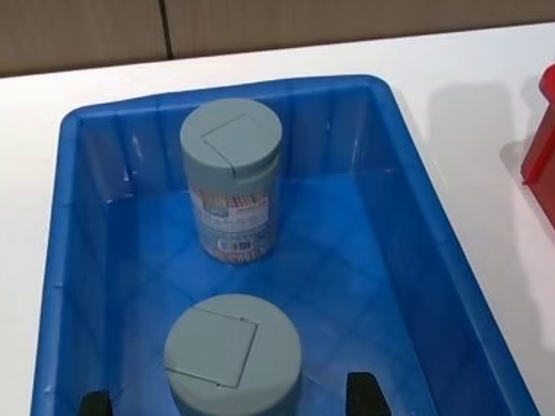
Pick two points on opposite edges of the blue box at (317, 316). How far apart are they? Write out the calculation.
Physical size ≈ 17.0 cm
Edges: (43, 301), (495, 326)
Size in the image = √((495 − 43)² + (326 − 301)²) = 453 px
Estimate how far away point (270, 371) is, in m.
0.189
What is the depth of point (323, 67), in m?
0.430
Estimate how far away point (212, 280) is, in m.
0.306
